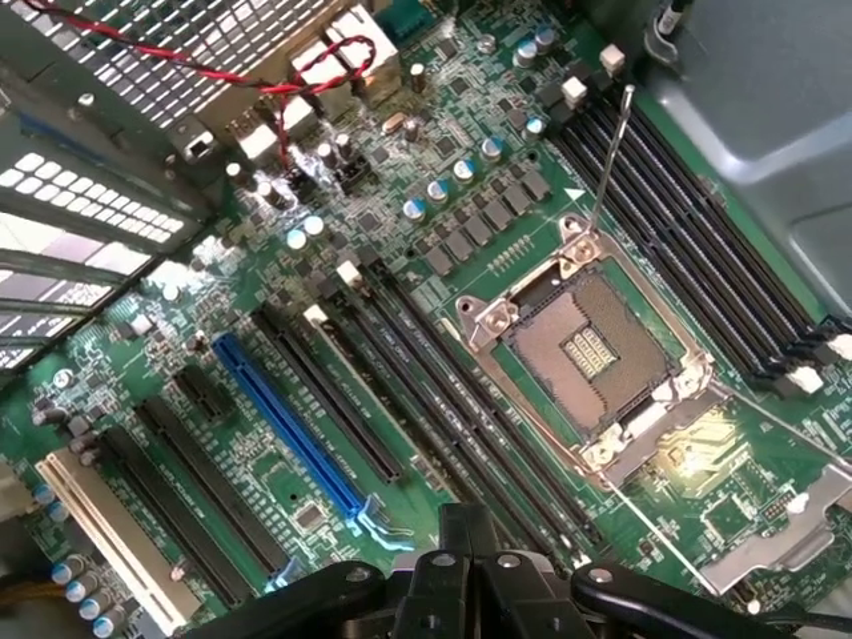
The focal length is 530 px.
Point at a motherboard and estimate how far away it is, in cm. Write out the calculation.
Location: (404, 329)
Opposite edges: (83, 327), (813, 297)
Size in pixels = √((813 - 83)² + (327 - 297)²) = 731 px
Actual size ≈ 31.4 cm
Distance = focal length · actual size / size in pixels = 530 · 31.4 / 731 = 22.8 cm
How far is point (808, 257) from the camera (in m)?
0.215
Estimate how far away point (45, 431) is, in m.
0.221
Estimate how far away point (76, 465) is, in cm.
20.9
